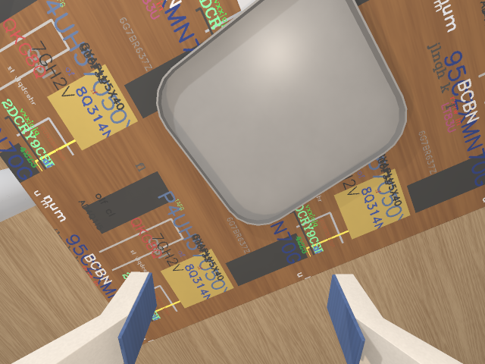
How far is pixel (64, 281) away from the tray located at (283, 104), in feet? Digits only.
5.8
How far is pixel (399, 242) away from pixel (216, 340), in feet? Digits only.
4.2
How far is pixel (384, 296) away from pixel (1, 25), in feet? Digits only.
6.3
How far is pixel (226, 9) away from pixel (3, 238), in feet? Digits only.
6.0
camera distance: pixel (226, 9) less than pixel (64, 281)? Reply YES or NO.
YES
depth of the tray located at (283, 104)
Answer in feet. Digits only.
1.2
